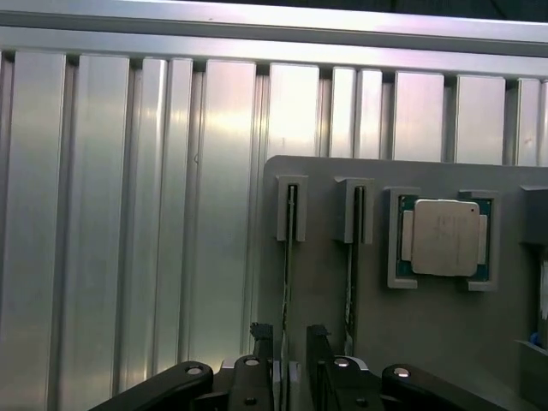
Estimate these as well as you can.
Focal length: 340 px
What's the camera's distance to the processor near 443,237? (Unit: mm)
190 millimetres, roughly.

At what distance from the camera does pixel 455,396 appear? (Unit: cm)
Depth: 8.8 centimetres.

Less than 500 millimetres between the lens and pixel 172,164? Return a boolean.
True

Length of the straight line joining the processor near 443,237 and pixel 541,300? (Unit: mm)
Roughly 74 millimetres in a straight line.

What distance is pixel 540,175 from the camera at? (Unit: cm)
Roughly 20.8 centimetres.

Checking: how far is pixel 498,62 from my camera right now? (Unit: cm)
I'd estimate 21.4 centimetres.

